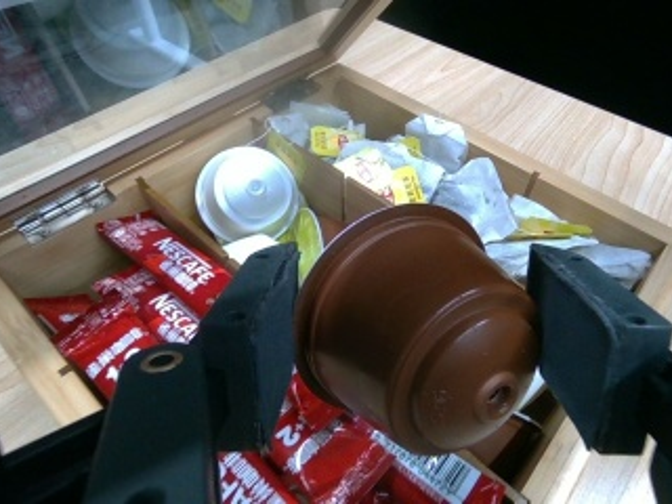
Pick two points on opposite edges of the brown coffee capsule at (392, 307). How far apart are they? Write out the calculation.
Real size ≈ 4.2 cm
Endpoints: (317, 262), (526, 388)
Apparent size = √((526 - 317)² + (388 - 262)²) = 244 px
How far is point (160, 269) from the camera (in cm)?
18.6
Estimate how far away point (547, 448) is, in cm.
14.6
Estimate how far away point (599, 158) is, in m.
0.363
